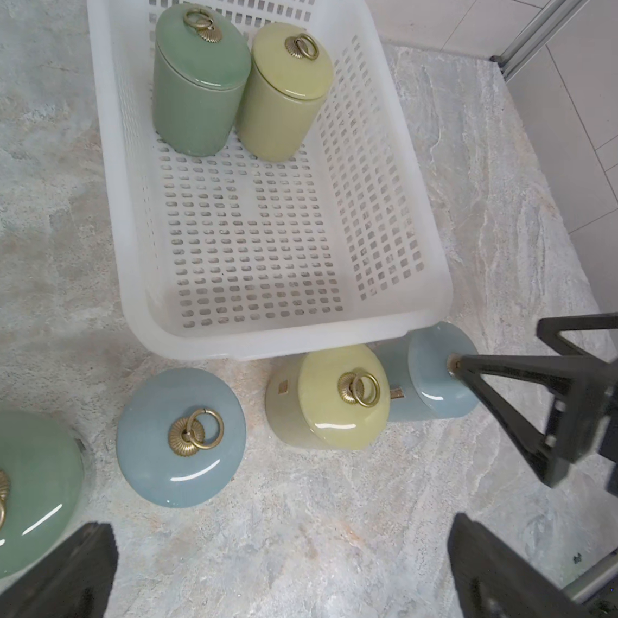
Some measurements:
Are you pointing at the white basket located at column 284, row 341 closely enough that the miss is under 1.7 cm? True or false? false
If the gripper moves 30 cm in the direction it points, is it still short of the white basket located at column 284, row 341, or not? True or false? false
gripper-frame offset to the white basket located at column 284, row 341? 0.1 cm to the left, then 3.5 cm down, then 15.7 cm forward
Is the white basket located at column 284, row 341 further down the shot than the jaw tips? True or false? false
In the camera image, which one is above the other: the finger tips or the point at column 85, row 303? the point at column 85, row 303
